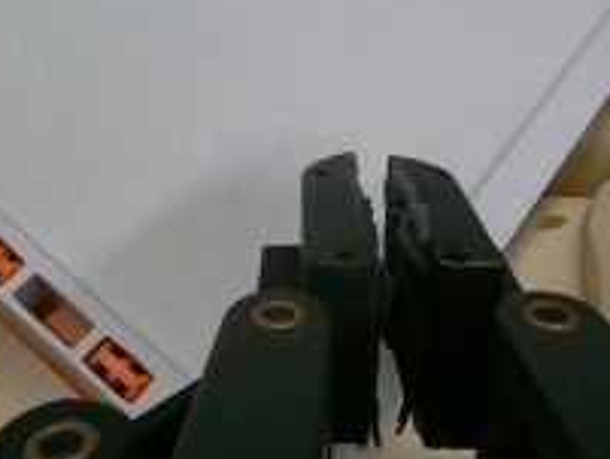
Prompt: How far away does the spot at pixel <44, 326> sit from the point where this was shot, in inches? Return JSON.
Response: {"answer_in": 3.9}

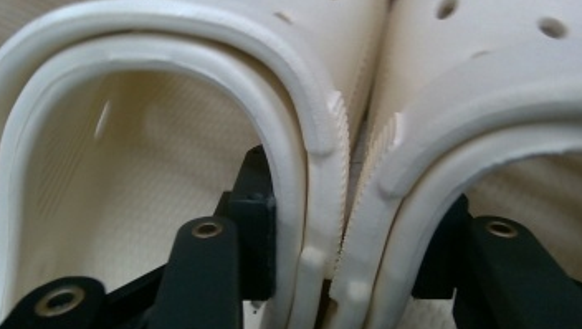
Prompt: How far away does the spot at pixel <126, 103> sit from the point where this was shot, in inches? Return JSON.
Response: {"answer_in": 7.0}

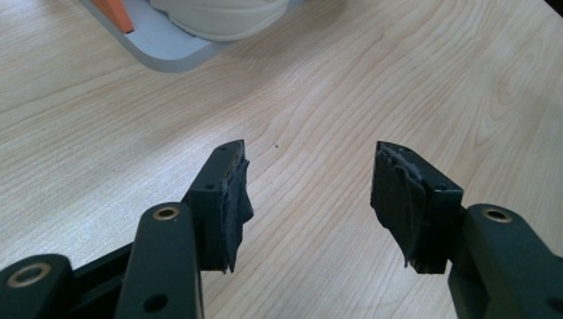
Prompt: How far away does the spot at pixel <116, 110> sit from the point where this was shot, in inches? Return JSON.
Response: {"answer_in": 6.4}

